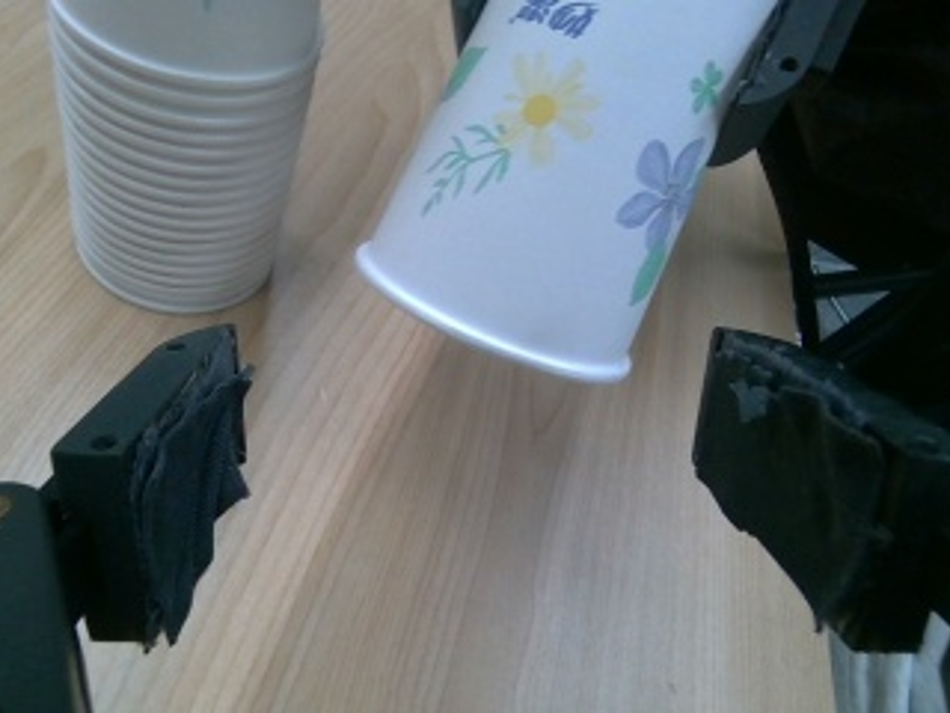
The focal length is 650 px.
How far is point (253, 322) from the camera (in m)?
0.237
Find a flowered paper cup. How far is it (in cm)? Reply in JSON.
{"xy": [518, 248], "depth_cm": 12.3}
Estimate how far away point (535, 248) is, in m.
0.122
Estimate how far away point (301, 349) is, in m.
0.237
